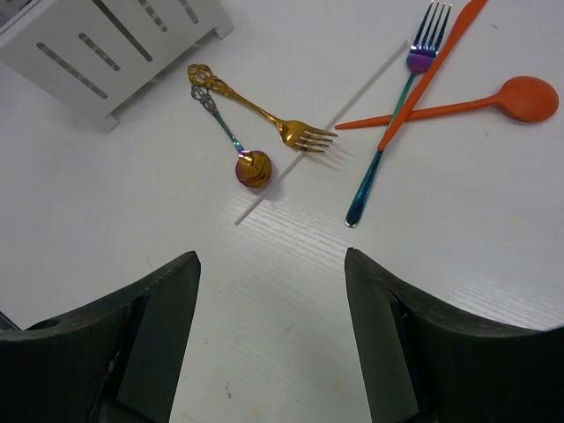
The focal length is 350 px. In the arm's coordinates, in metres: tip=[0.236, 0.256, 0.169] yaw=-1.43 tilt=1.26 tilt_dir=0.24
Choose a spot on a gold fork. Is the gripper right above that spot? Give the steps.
Gold fork: pixel (298, 136)
Spot straight below the gripper: (329, 299)
Gap right in the image ~ -0.019 m
Gap up in the image ~ 0.148 m
Image right, in the arm's axes = (cos(yaw), sin(yaw)) = (cos(-1.43), sin(-1.43)) = (0.140, -0.990)
Image up, in the arm's axes = (-sin(yaw), cos(yaw)) = (0.990, 0.140)
Move = gap right * image right + gap up * image up = -0.019 * (0.140, -0.990) + 0.148 * (0.990, 0.140) = (0.144, 0.040) m
New position = tip + move = (0.236, 0.256) + (0.144, 0.040) = (0.380, 0.296) m
Distance to move = sqrt(0.144**2 + 0.040**2) = 0.149 m
Lined up (within 0.02 m)? 0.149 >= 0.02, so no
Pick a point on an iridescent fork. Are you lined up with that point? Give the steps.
Iridescent fork: pixel (424, 50)
Spot straight below the gripper: (329, 299)
Gap right in the image ~ 0.101 m
Gap up in the image ~ 0.211 m
Image right, in the arm's axes = (cos(yaw), sin(yaw)) = (cos(-1.43), sin(-1.43)) = (0.140, -0.990)
Image up, in the arm's axes = (-sin(yaw), cos(yaw)) = (0.990, 0.140)
Move = gap right * image right + gap up * image up = 0.101 * (0.140, -0.990) + 0.211 * (0.990, 0.140) = (0.223, -0.070) m
New position = tip + move = (0.236, 0.256) + (0.223, -0.070) = (0.459, 0.186) m
Distance to move = sqrt(0.223**2 + (-0.070)**2) = 0.234 m
Lined up (within 0.02 m)? 0.234 >= 0.02, so no
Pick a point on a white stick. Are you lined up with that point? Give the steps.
White stick: pixel (404, 46)
Spot straight below the gripper: (329, 299)
Gap right in the image ~ 0.086 m
Gap up in the image ~ 0.227 m
Image right, in the arm's axes = (cos(yaw), sin(yaw)) = (cos(-1.43), sin(-1.43)) = (0.140, -0.990)
Image up, in the arm's axes = (-sin(yaw), cos(yaw)) = (0.990, 0.140)
Move = gap right * image right + gap up * image up = 0.086 * (0.140, -0.990) + 0.227 * (0.990, 0.140) = (0.237, -0.053) m
New position = tip + move = (0.236, 0.256) + (0.237, -0.053) = (0.473, 0.203) m
Distance to move = sqrt(0.237**2 + (-0.053)**2) = 0.243 m
Lined up (within 0.02 m)? 0.243 >= 0.02, so no
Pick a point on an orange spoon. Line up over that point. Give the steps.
Orange spoon: pixel (527, 99)
Spot straight below the gripper: (329, 299)
Gap right in the image ~ 0.168 m
Gap up in the image ~ 0.145 m
Image right, in the arm's axes = (cos(yaw), sin(yaw)) = (cos(-1.43), sin(-1.43)) = (0.140, -0.990)
Image up, in the arm's axes = (-sin(yaw), cos(yaw)) = (0.990, 0.140)
Move = gap right * image right + gap up * image up = 0.168 * (0.140, -0.990) + 0.145 * (0.990, 0.140) = (0.167, -0.146) m
New position = tip + move = (0.236, 0.256) + (0.167, -0.146) = (0.403, 0.110) m
Distance to move = sqrt(0.167**2 + (-0.146)**2) = 0.222 m
Already lined up (within 0.02 m)? 0.222 >= 0.02, so no
